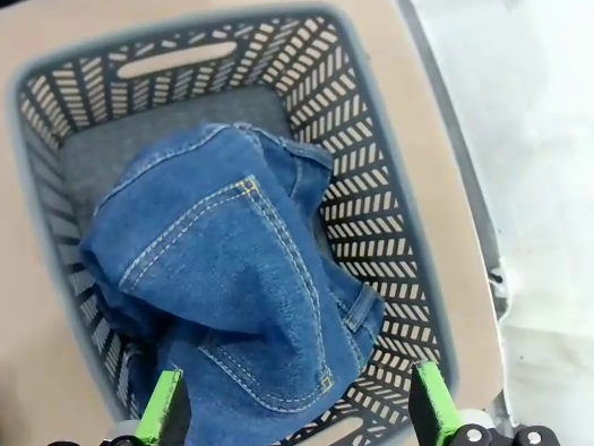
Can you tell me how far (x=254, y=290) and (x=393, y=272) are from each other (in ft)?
0.46

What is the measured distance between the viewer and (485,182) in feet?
4.98

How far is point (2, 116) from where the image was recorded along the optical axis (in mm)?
269

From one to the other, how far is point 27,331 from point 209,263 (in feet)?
0.65

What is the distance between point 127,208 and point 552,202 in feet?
4.77

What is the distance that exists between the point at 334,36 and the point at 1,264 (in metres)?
0.31

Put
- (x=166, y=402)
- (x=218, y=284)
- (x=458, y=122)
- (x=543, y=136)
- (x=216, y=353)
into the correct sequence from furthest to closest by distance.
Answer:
(x=458, y=122)
(x=543, y=136)
(x=216, y=353)
(x=218, y=284)
(x=166, y=402)

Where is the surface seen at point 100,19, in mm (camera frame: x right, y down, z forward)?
(-173, -183, 305)

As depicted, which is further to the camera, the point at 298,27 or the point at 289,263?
the point at 298,27

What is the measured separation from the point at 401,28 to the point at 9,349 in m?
0.51

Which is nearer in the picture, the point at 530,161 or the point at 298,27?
the point at 298,27

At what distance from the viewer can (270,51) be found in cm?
29.5

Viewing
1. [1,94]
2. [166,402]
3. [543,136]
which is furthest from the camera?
[543,136]

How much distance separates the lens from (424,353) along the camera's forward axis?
29.6cm

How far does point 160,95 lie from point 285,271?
18.8 centimetres

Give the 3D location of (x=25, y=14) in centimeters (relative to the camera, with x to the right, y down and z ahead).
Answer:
(-24.1, -19.2, 27.7)

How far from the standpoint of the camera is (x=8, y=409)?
0.836 feet

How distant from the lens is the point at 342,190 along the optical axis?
1.069 ft

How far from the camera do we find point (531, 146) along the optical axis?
4.204 ft

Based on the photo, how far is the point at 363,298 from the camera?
0.30 meters

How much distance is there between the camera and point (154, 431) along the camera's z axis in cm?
9.7

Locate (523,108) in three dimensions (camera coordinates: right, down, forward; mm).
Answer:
(798, -409, 1258)

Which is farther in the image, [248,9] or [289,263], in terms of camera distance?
[248,9]
